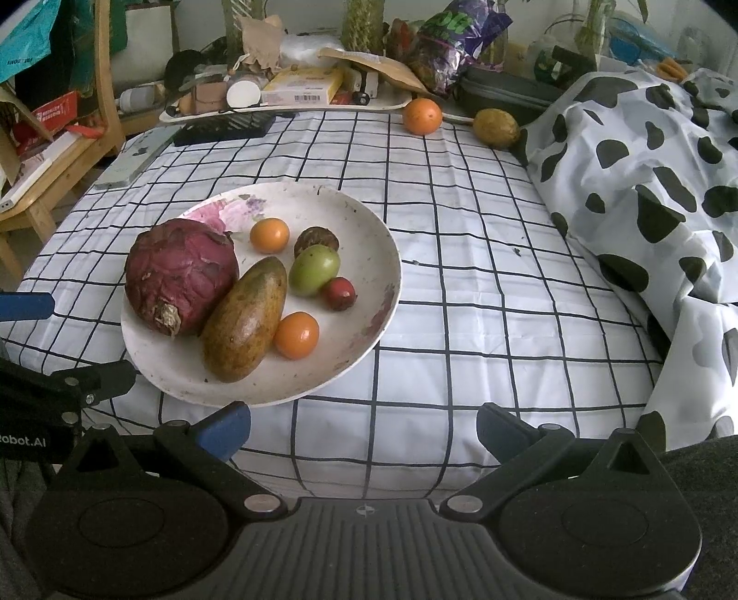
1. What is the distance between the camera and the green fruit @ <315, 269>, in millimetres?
224mm
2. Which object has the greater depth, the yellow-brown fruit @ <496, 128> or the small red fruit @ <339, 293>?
The yellow-brown fruit
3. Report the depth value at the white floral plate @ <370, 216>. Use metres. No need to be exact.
0.26m
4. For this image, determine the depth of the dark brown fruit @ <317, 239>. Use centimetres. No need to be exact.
25cm
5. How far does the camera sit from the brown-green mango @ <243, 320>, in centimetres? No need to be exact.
17cm
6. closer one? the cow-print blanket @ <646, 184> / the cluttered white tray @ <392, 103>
The cow-print blanket
